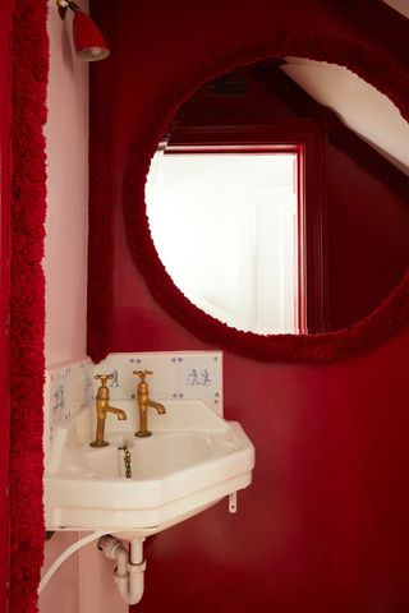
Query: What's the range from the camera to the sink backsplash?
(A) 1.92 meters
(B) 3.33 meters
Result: A
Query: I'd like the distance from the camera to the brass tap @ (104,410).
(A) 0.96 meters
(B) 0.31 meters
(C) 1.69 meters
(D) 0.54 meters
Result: C
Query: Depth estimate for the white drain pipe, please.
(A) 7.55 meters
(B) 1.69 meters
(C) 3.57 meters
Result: B
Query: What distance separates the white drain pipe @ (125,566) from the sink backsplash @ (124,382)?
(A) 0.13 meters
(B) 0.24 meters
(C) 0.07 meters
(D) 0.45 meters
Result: D
